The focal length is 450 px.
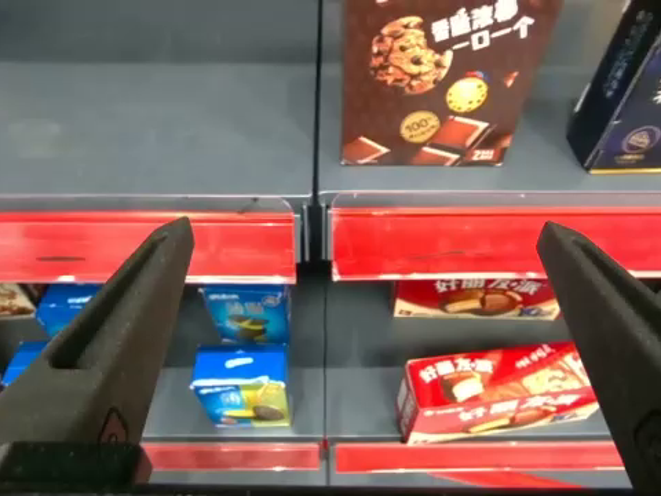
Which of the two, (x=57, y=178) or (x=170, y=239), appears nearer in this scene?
(x=170, y=239)

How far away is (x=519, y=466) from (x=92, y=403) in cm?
62.9

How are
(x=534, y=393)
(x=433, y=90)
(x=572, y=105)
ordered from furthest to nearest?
(x=534, y=393), (x=572, y=105), (x=433, y=90)

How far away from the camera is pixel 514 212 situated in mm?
240

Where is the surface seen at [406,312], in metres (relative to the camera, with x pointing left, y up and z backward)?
(-0.112, -0.094, -0.658)

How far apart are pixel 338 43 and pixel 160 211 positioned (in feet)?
0.641

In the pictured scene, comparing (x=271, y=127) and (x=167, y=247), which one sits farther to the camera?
(x=271, y=127)

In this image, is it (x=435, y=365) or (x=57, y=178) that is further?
(x=435, y=365)

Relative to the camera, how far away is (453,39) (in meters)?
0.200

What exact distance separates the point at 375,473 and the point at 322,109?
48.3cm

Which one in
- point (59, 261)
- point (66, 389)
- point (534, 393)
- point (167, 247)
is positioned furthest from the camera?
point (534, 393)

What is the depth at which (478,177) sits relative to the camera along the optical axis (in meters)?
0.252

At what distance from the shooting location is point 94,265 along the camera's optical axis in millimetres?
254

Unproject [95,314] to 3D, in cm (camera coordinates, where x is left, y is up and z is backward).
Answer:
(4.5, -1.3, -8.6)

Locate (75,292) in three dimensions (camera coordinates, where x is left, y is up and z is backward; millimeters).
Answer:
(303, -53, -536)

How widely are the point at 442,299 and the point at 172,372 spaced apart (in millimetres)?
380

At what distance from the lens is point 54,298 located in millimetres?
533

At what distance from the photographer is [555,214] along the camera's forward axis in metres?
0.240

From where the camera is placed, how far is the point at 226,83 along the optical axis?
1.026ft

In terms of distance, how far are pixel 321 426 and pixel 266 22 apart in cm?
46.0

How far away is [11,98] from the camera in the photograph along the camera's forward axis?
30.5 centimetres

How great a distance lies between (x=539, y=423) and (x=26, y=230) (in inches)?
22.38

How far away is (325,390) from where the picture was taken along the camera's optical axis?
0.599 m
